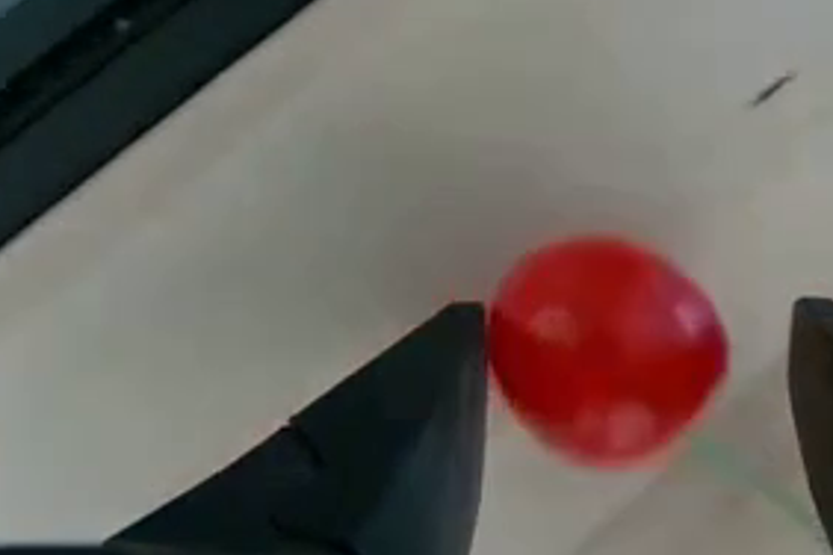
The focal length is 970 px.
[request] What would you say the width of the small red ball fruit is (metres)? Format: JSON
[reply] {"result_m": 0.026}
